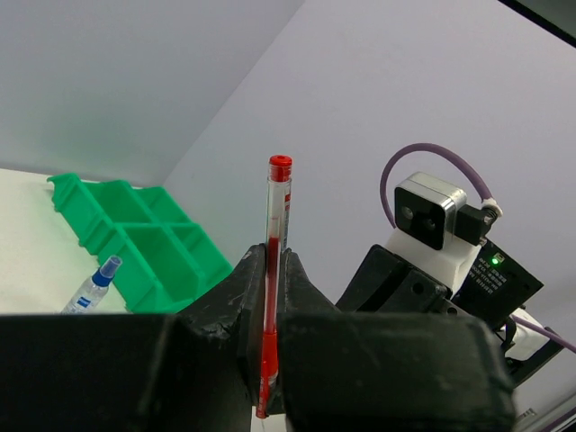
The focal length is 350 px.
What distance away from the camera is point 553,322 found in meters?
0.668

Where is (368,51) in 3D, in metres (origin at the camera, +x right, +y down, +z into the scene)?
(0.185, -0.384, 0.806)

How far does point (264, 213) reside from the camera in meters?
0.897

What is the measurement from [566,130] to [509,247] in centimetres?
24.2

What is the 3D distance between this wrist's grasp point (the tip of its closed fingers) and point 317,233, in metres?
0.701

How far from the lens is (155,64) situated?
703mm

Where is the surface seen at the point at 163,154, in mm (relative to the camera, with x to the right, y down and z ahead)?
(-327, -170, 924)

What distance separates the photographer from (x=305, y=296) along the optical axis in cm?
9.3

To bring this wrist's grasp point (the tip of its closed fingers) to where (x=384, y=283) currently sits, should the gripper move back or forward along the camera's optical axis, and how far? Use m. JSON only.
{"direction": "forward", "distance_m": 0.079}

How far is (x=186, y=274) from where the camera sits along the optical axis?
663 millimetres

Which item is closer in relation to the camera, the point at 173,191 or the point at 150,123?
the point at 150,123

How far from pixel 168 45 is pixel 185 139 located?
28.2 centimetres

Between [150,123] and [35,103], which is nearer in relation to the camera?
[35,103]

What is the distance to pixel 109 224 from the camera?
587 mm

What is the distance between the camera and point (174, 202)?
32.47 inches

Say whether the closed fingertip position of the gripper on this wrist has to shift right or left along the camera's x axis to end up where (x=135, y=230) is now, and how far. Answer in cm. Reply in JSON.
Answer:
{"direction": "left", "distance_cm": 26.9}

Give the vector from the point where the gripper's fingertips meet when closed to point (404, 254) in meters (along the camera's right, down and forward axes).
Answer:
(0.087, 0.008, 0.095)

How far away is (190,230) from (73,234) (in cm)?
23.4

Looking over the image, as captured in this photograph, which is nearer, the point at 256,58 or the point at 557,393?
the point at 557,393

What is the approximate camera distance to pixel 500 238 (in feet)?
2.300

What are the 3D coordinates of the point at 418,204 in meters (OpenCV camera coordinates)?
(0.084, -0.009, 0.227)

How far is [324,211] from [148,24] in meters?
0.519

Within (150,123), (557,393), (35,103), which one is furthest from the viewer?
(150,123)

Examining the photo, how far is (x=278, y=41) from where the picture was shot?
89.0cm

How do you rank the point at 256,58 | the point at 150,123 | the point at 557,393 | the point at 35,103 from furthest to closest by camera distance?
the point at 256,58 → the point at 150,123 → the point at 557,393 → the point at 35,103

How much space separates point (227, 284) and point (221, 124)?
902 millimetres

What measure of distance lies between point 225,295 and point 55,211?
2.229 feet
